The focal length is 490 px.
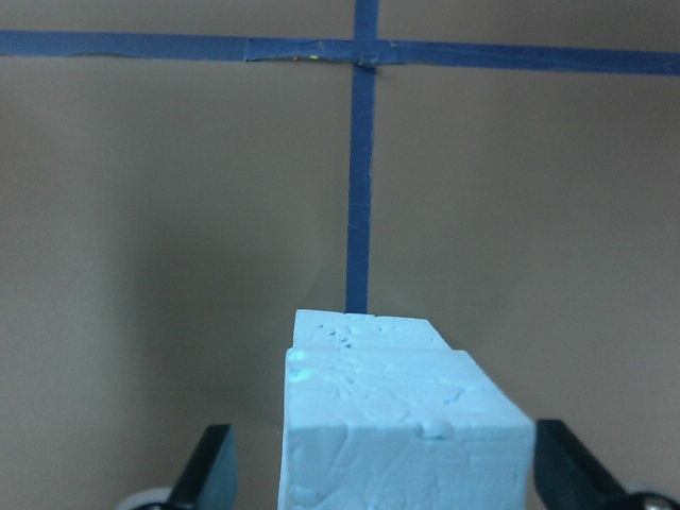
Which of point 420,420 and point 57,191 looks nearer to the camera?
point 420,420

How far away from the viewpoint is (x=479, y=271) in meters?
0.225

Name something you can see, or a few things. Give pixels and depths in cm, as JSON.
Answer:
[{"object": "top block", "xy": [403, 424], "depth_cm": 12.8}]

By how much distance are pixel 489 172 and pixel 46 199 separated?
0.627ft

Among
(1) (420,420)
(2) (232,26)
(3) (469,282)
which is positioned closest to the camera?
(1) (420,420)

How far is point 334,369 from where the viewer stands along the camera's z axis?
0.159m

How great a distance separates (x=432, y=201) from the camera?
219 millimetres

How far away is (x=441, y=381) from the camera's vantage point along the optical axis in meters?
0.160

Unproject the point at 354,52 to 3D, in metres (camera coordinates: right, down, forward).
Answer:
(0.005, -0.086, 0.207)

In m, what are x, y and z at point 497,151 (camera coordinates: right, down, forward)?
(0.068, -0.047, 0.217)

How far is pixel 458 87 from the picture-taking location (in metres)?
0.212

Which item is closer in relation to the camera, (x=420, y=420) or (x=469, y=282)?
(x=420, y=420)

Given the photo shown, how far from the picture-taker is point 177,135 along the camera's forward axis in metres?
0.207

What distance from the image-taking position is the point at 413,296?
22.5cm

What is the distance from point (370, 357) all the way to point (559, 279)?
0.357 ft

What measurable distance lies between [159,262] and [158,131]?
56mm

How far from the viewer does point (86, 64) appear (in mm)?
201

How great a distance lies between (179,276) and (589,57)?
0.665ft
